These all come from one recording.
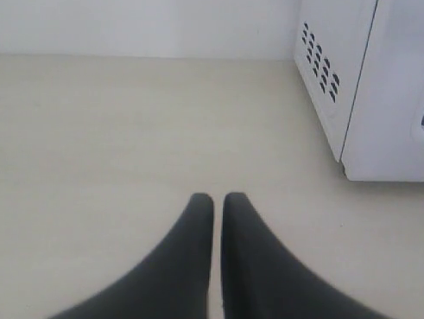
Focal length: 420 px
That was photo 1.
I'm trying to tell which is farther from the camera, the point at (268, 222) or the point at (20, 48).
the point at (20, 48)

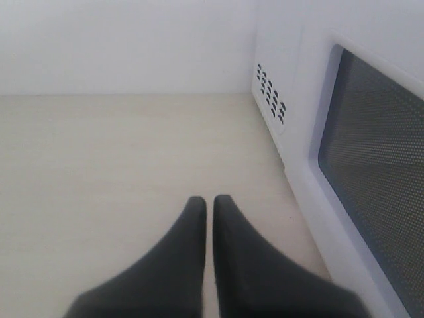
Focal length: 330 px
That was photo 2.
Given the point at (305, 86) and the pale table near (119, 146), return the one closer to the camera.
the point at (305, 86)

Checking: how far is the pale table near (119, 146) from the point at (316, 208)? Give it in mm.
309 mm

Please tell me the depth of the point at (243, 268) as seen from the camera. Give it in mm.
69 mm

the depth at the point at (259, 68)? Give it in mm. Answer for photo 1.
645 mm

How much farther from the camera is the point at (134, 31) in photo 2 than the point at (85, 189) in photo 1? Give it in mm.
171 mm

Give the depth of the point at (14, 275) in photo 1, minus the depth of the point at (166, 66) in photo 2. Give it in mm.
-290 mm

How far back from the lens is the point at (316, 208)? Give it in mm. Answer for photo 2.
333 mm

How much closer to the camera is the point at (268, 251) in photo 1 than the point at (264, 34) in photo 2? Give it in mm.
465 mm

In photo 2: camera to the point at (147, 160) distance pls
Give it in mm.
475 mm

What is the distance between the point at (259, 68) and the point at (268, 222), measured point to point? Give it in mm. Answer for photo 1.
328 mm

